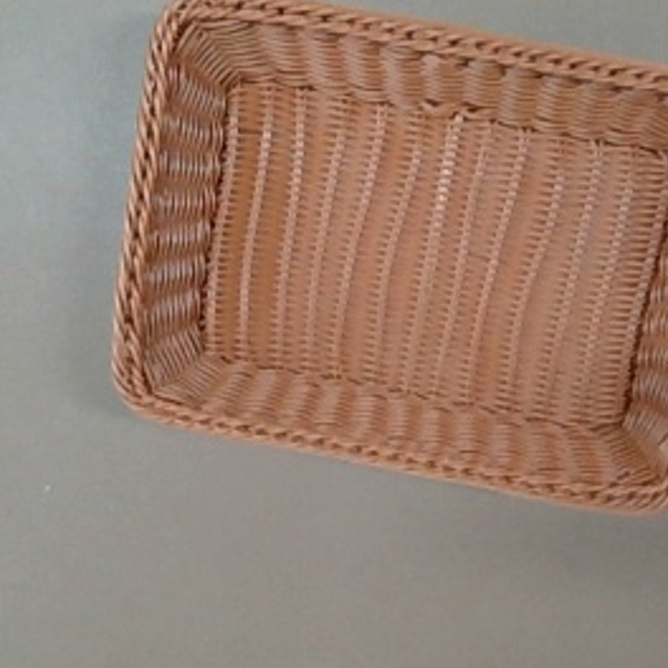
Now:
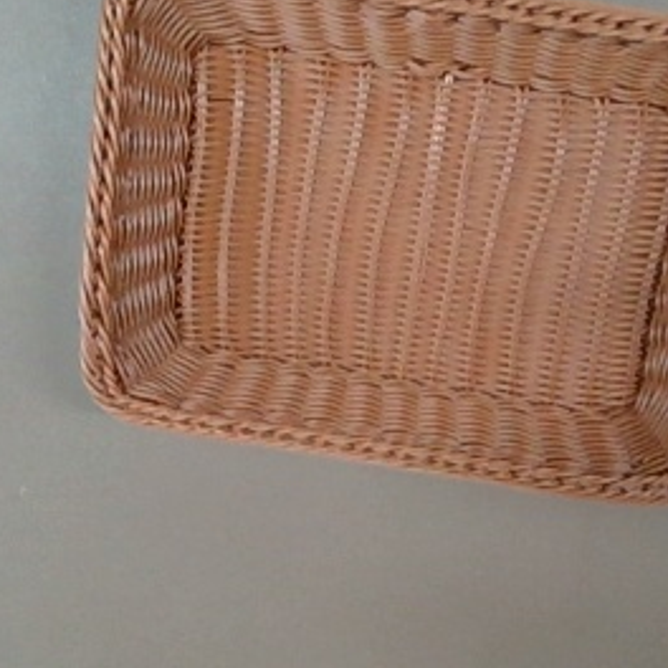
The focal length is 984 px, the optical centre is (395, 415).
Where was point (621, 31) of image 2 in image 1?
[614, 78]
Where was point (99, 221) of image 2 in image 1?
[136, 234]
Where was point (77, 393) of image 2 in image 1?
[106, 393]
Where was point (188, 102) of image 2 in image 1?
[221, 133]
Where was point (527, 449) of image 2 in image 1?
[521, 458]
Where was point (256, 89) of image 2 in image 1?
[283, 123]
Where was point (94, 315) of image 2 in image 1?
[127, 320]
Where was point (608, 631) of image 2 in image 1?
[595, 640]
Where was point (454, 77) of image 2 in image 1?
[463, 117]
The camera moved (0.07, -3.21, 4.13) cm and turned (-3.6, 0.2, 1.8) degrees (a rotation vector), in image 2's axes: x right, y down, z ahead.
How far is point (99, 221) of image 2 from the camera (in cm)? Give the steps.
Match in image 1: (136, 234)
Lens distortion: small
Without the rotation = (136, 234) rotated by (3.6, -0.2, -1.8) degrees = (122, 178)
Parallax in y = 178 - 221 = -43 px
Pixels from centre = 178 - 415 = -237 px
Depth = (focal length · move down - pixels from centre · move ahead) / parallax = (984 · (-3.21) - (-237) · 4.13) / (-43) = (-3158.64 - (-978.81)) / (-43) = -2179.83 / (-43) = 50.7 cm
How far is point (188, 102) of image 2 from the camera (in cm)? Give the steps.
Match in image 1: (221, 133)
Lens distortion: small
Without the rotation = (221, 133) rotated by (3.6, -0.2, -1.8) degrees = (204, 70)
Parallax in y = 70 - 102 = -32 px
Pixels from centre = 70 - 415 = -345 px
Depth = (focal length · move down - pixels from centre · move ahead) / parallax = (984 · (-3.21) - (-345) · 4.13) / (-32) = (-3158.64 - (-1424.85)) / (-32) = -1733.79 / (-32) = 54.2 cm
